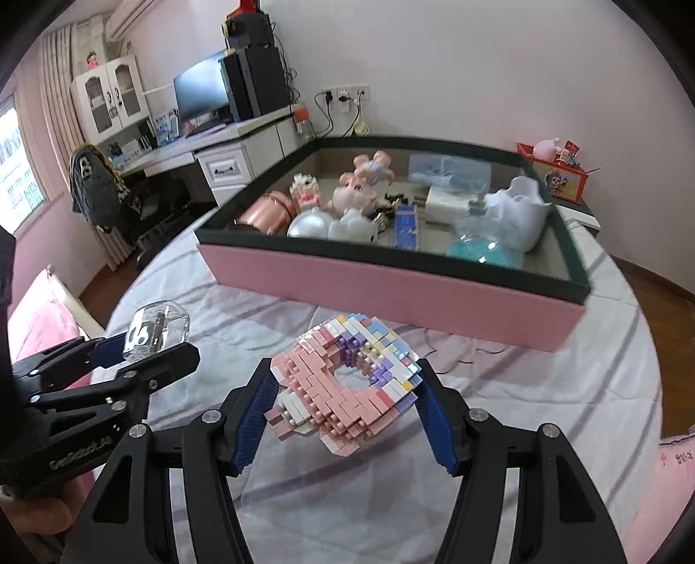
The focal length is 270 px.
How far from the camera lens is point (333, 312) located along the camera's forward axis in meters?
0.188

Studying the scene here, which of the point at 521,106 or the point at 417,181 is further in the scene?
the point at 521,106

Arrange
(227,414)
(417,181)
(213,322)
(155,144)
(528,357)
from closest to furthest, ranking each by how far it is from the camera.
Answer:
(227,414)
(528,357)
(213,322)
(417,181)
(155,144)

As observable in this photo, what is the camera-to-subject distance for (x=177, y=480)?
4.35 inches

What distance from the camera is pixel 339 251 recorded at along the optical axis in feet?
0.493

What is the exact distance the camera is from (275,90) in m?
0.985

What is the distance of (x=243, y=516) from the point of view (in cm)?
9.9

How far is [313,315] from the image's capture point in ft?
0.613

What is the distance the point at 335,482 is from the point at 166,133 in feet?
7.829

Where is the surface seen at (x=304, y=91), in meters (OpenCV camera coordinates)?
(-0.203, -1.094, 1.105)

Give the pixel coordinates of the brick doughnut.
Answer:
(348, 382)

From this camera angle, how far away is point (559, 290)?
4.24 inches

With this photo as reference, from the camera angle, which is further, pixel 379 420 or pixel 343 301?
pixel 343 301

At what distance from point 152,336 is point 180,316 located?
2.2 cm

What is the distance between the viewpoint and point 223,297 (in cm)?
21.3

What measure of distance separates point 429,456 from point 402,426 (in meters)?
0.022

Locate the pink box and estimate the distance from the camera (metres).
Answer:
(391, 278), 0.148 metres

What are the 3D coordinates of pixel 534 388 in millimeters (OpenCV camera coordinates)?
(116, 55, 124)

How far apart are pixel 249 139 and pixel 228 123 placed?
33.9cm
